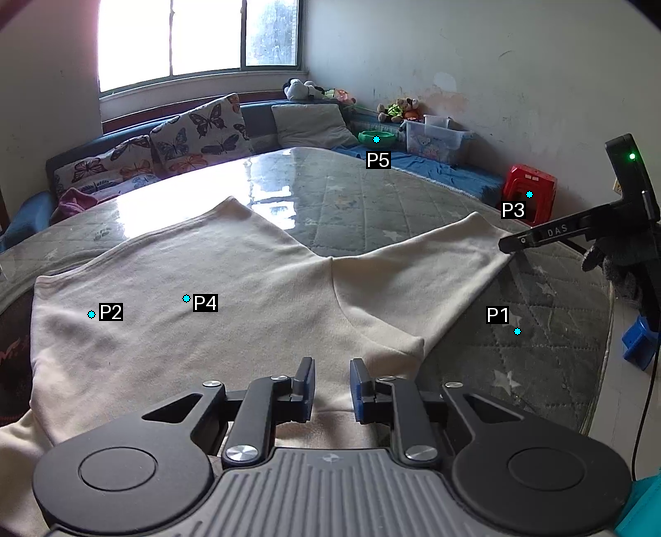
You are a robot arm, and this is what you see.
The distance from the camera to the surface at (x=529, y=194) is 147 cm.
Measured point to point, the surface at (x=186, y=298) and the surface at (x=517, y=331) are 27 cm apart.
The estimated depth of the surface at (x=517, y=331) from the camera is 22 cm.
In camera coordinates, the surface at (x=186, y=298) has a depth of 23 cm.
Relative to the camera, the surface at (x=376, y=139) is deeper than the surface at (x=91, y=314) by 176 cm.
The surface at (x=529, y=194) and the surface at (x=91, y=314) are 193 cm apart.
